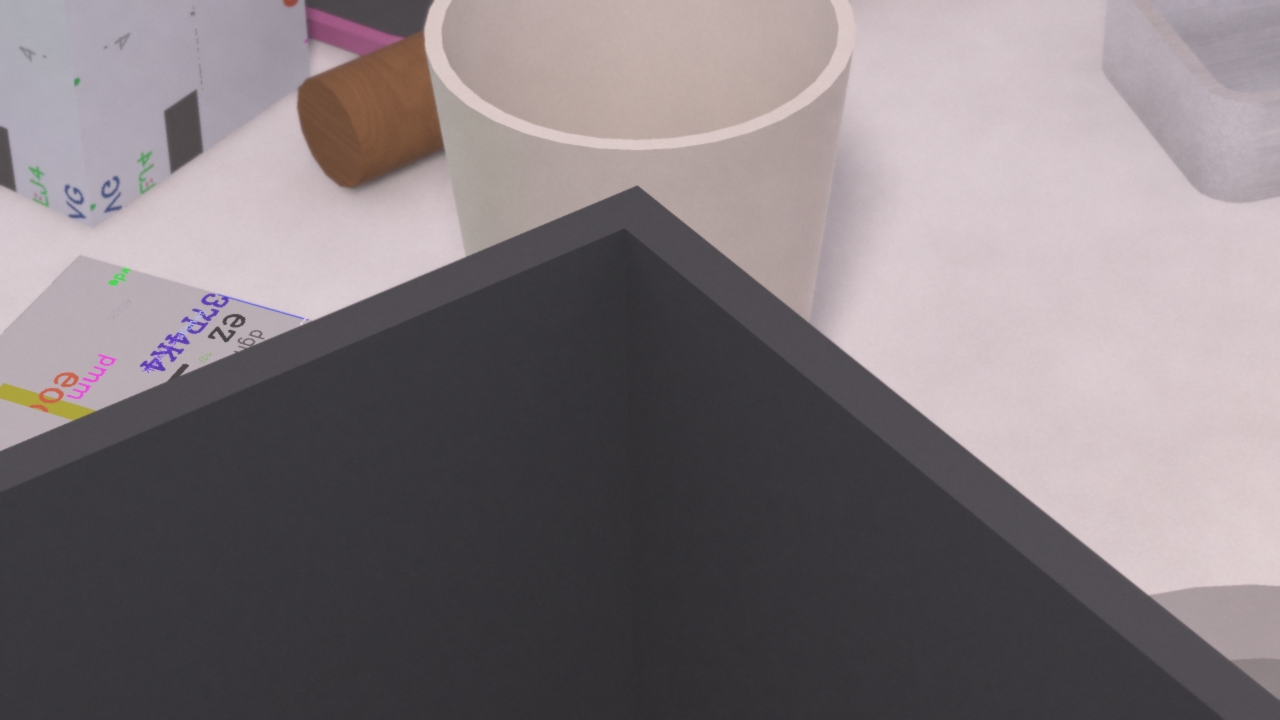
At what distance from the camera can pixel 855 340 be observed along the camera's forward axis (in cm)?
73.1

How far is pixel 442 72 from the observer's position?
62.8cm

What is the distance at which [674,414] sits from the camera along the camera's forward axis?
47.9cm

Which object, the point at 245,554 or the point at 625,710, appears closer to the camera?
the point at 245,554

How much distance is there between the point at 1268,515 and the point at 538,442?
24.4 cm

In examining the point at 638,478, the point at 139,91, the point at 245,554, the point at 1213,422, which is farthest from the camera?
the point at 139,91

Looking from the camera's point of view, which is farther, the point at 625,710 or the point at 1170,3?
the point at 1170,3

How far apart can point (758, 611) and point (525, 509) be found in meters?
0.035

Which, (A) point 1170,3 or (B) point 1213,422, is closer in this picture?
(B) point 1213,422

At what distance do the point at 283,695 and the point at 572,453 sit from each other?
0.050m

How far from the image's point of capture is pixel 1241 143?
2.487 ft

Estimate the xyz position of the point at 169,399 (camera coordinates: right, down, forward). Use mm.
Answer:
(-58, 5, 445)

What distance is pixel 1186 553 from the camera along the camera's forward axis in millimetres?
679

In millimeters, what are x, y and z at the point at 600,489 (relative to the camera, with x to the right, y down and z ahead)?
(-5, 18, 495)

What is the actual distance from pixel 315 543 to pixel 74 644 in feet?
0.114

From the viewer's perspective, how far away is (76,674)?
45.4 centimetres

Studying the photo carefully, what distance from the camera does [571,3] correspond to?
671mm

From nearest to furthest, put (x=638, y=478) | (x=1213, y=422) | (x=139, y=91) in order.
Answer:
(x=638, y=478) < (x=1213, y=422) < (x=139, y=91)

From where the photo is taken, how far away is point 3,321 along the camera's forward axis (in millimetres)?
740

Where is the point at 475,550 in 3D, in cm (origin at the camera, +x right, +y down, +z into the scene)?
(-2.2, 2.5, 48.6)

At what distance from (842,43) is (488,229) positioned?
70 millimetres

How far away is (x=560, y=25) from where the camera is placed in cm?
67.3

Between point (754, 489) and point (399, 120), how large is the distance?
1.014 ft
